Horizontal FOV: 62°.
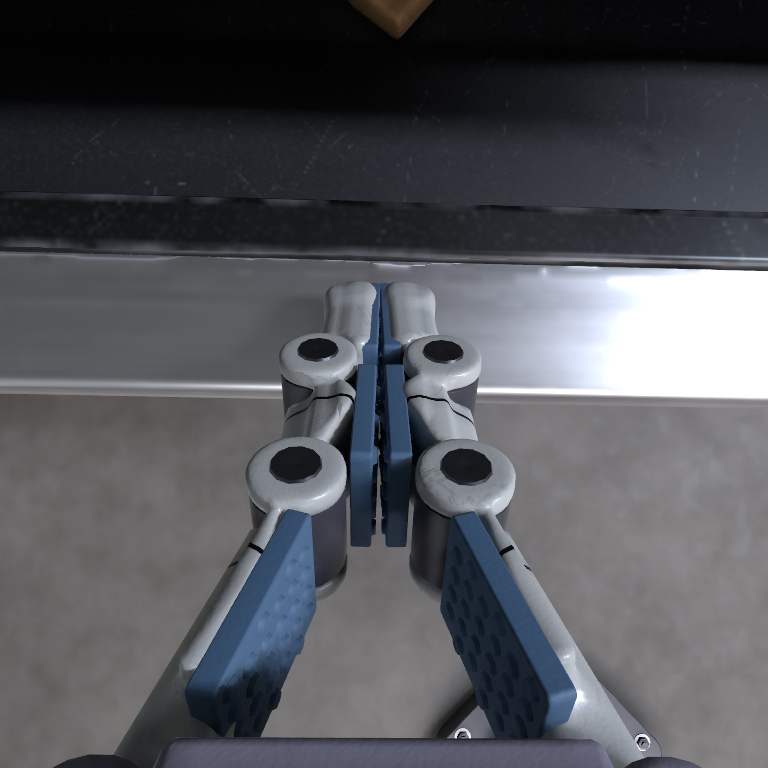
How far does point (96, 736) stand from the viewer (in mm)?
1030

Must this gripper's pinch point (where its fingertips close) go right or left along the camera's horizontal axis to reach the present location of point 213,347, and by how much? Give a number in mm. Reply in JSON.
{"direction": "left", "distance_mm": 42}

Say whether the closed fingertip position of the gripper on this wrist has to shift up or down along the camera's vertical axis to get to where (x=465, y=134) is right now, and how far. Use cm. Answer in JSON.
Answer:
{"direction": "up", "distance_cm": 10.4}

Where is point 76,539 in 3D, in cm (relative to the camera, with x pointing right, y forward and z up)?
(-51.4, 106.3, -26.0)

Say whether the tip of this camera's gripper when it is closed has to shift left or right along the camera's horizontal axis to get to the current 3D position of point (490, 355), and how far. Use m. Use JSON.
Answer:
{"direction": "right", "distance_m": 0.028}

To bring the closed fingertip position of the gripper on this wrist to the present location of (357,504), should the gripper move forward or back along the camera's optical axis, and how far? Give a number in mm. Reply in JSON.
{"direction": "back", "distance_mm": 35}

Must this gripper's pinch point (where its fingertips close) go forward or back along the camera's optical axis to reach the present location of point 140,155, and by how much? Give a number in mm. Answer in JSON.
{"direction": "forward", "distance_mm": 133}

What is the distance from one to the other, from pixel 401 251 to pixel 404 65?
0.527 ft

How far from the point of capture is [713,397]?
0.162 m

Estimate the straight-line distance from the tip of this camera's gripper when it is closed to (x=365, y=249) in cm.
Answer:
3.6

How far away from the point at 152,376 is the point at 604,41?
0.826 ft

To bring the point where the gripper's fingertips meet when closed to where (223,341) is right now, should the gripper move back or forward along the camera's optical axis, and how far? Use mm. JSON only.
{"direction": "forward", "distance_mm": 19}

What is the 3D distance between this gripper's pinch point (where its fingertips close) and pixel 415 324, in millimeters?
14

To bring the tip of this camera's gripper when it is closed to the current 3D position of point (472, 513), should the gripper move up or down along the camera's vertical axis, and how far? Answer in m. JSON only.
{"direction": "down", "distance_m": 0.023}

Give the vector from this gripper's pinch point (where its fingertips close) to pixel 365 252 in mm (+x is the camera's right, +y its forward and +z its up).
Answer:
(-4, 21, 28)

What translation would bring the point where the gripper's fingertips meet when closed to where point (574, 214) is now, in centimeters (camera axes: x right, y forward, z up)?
(5.0, 2.3, 3.8)

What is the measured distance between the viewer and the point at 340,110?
0.277 metres

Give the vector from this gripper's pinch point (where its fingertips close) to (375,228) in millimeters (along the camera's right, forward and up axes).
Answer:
(-1, 21, 34)

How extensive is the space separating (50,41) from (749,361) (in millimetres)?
301

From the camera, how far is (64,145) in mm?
272
